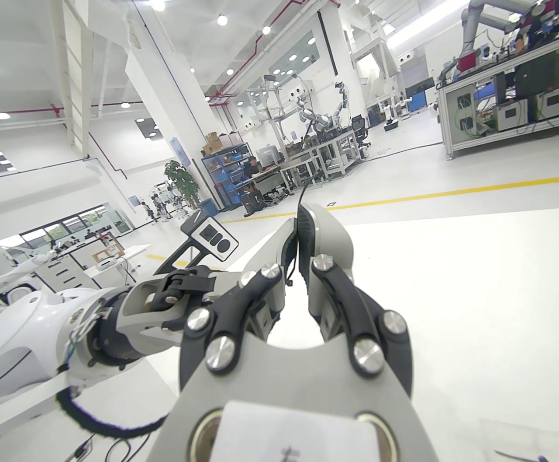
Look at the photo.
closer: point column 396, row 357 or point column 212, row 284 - Point column 396, row 357
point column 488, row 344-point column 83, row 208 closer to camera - Point column 488, row 344
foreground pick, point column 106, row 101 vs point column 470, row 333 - Point column 470, row 333
